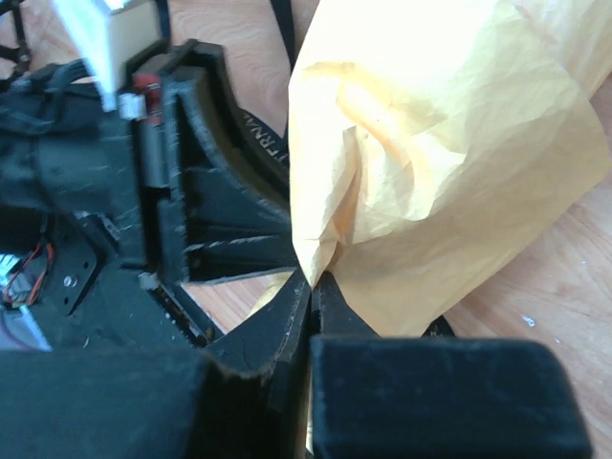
depth of pixel 211,329
=> Roughly 12.1 in.
depth from camera for pixel 330,99
=> Pixel 330,99 sits about 4.3 in away.
Depth reading at pixel 85,193?
=> Around 7.0 in.
Compare pixel 423,122 with pixel 561,307: which one is closer to the camera?
=> I'd say pixel 423,122.
What's the z-distance of pixel 548,127 from the camera?
=> Looks like 4.6 in.
Give me the direct distance from pixel 561,307 to pixel 211,329.
=> I'd say 9.0 in.
Distance between pixel 330,99 and pixel 423,122 please
=> I'd say 1.1 in.
Compute the depth of pixel 273,256 in camera coordinates.
=> Somewhere near 8.2 in.
